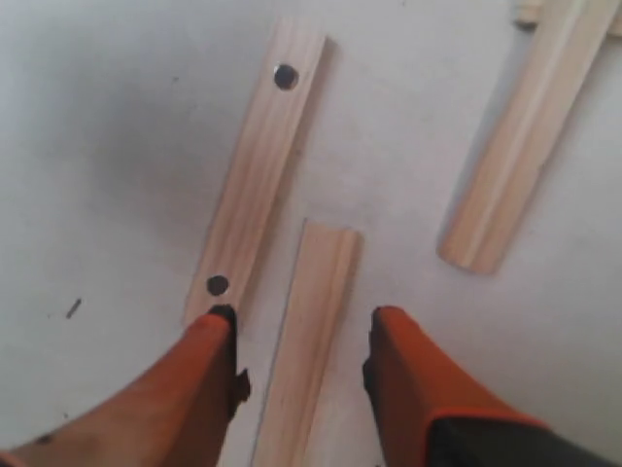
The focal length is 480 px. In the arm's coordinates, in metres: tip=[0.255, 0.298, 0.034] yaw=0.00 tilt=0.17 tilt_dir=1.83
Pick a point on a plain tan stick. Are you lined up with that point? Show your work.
Plain tan stick: at (313, 322)
Spot straight below the gripper: (311, 279)
Gap right in the picture ≈ 0.001 m
Gap up in the picture ≈ -0.015 m
Picture right, in the arm's axes = (cos(yaw), sin(yaw)) = (cos(0.00), sin(0.00)) = (1.000, 0.000)
Picture up, in the arm's axes = (-sin(yaw), cos(yaw)) = (0.000, 1.000)
Move = gap right × picture right + gap up × picture up = 0.001 × (1.000, 0.000) + (-0.015) × (0.000, 1.000) = (0.001, -0.015) m
New position = tip + move = (0.255, 0.298) + (0.001, -0.015) = (0.256, 0.283) m
Length of the move = √(0.001² + (-0.015)²) = 0.015 m
Lined up (within 0.02 m)? 0.015 < 0.02, so yes
